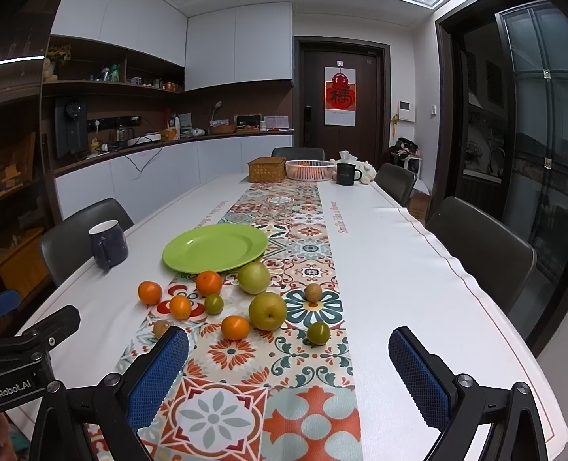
From the camera, how far is the spot at pixel (172, 63)? In feet, please. -> 5
From the camera, how far is the spot at pixel (248, 150)? In feet, please. -> 7
From the camera, how far is the spot at pixel (327, 227)? In feet, please. -> 2
From the camera, how far is the spot at pixel (423, 174)? In feet, please. -> 7
From the camera, how far is the spot at pixel (440, 95)? In feet, please. -> 5
how far away is the spot at pixel (204, 208) from the spot at pixel (248, 150)
In feet, please. -> 5
